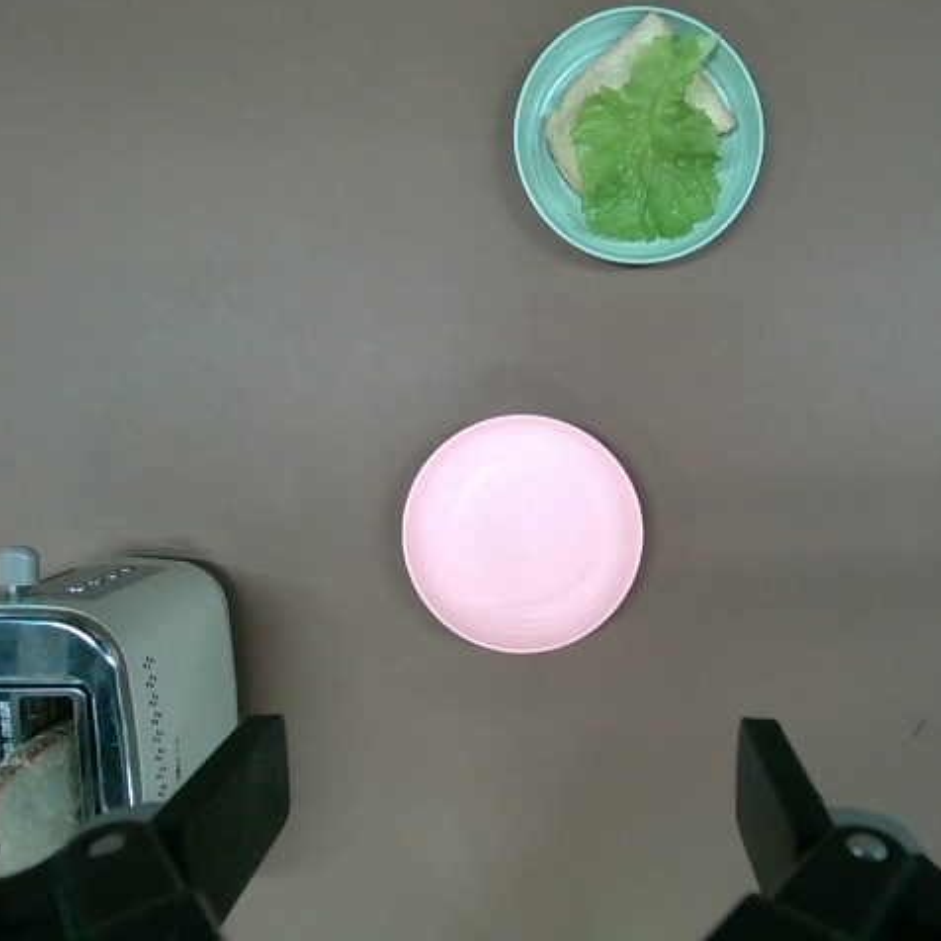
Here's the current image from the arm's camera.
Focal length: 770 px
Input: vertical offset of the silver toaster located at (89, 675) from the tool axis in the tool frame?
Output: 9.4 centimetres down
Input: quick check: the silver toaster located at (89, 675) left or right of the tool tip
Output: left
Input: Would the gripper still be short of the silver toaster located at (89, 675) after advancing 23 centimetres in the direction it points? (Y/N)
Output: Y
